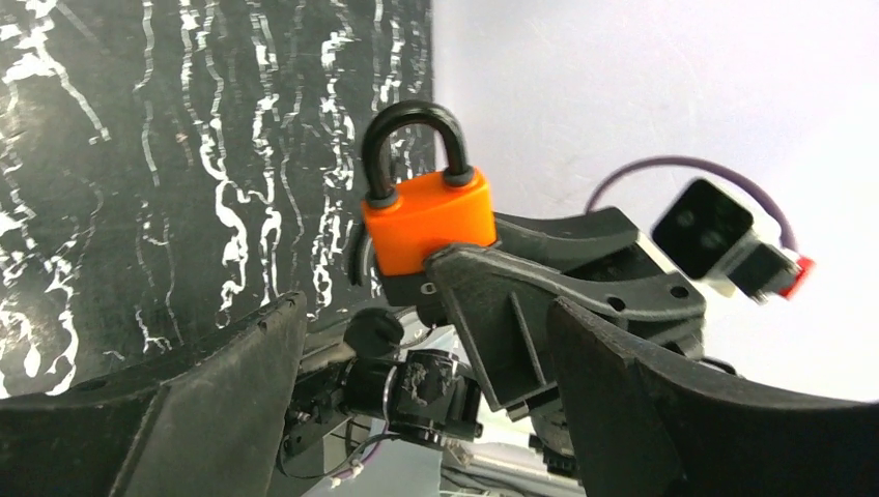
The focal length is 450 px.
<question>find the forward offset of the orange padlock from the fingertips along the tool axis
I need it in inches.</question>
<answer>0.7 inches</answer>
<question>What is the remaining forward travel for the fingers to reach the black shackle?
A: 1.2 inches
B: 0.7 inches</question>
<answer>A</answer>
